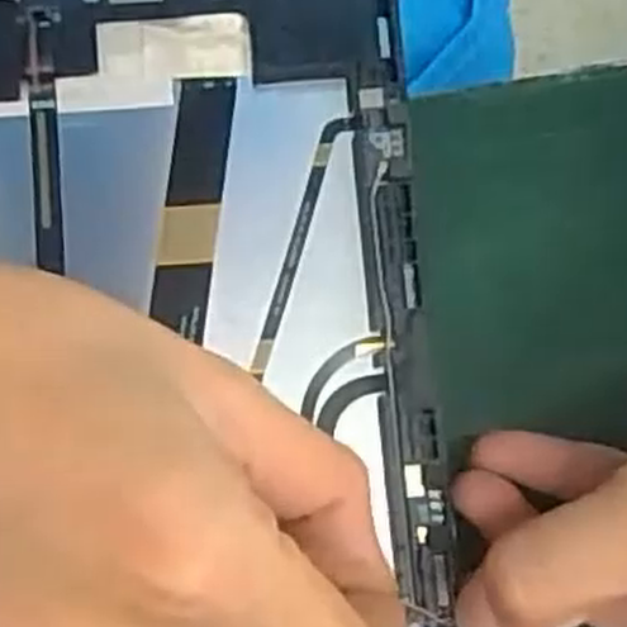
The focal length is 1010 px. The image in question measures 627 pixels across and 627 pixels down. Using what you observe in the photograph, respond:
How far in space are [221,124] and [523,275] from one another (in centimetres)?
9.0

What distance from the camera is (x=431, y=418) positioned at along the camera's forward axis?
0.241 meters

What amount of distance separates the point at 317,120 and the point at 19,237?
0.079 m

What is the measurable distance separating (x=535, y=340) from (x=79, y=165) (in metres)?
0.126

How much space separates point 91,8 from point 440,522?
15.2 cm

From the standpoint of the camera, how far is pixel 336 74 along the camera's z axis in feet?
0.869

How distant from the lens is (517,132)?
11.66 inches

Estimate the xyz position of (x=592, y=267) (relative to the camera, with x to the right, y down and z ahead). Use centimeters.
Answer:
(7.3, -1.1, 28.7)

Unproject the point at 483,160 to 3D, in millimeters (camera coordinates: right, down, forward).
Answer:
(45, -40, 293)

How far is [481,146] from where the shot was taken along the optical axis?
29.4 centimetres

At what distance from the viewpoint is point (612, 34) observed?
46.86 inches

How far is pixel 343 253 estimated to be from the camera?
0.253 meters

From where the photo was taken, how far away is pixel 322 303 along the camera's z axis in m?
0.248

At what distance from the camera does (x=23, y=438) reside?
0.153m

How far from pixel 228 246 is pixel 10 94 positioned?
6.6 centimetres

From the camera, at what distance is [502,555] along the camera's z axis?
20.0 centimetres

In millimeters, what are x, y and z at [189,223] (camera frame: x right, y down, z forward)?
(-31, -22, 249)
